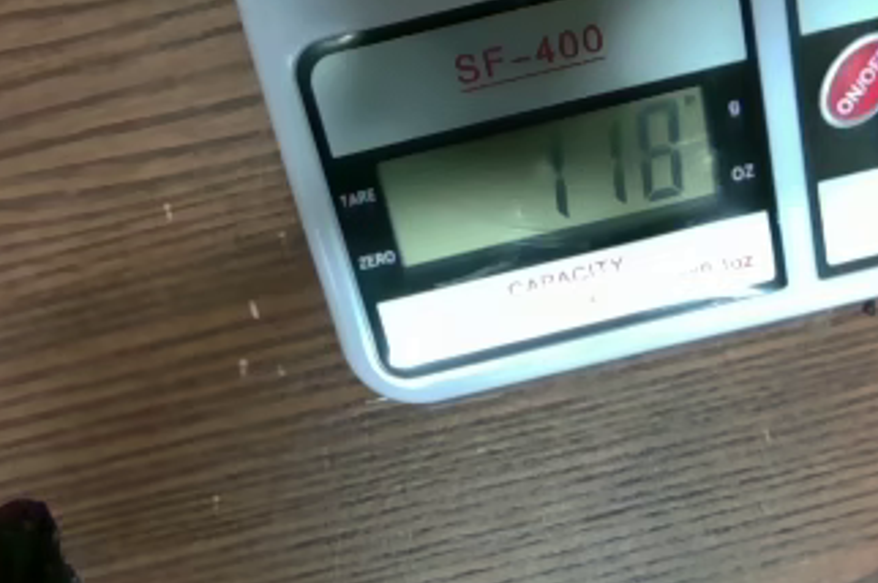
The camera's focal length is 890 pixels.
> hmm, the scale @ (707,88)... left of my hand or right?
Right, judging by the image.
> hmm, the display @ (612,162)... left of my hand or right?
Right, judging by the image.
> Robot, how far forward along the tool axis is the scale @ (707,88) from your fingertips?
About 0.062 m.
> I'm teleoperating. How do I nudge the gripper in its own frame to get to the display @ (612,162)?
Move 0.018 m right, 0.022 m up and 0.060 m forward.
